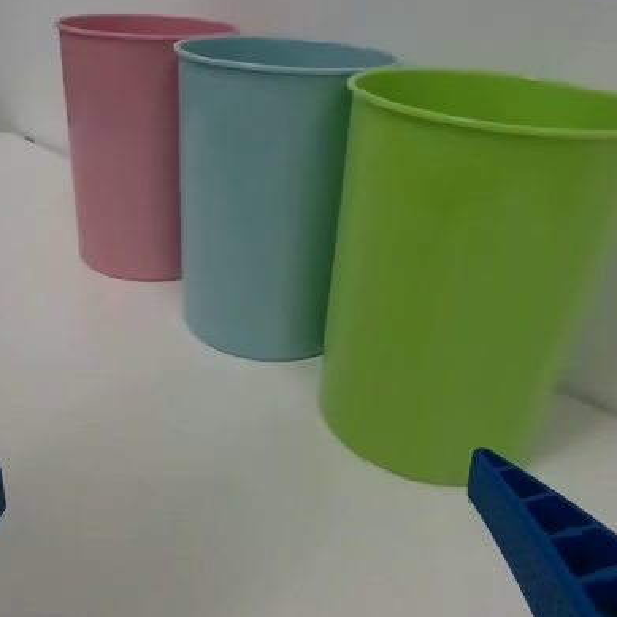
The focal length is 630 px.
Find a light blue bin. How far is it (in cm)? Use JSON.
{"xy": [262, 143], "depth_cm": 40.5}
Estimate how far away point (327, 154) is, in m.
0.408
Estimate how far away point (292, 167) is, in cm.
41.0
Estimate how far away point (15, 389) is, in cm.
44.4
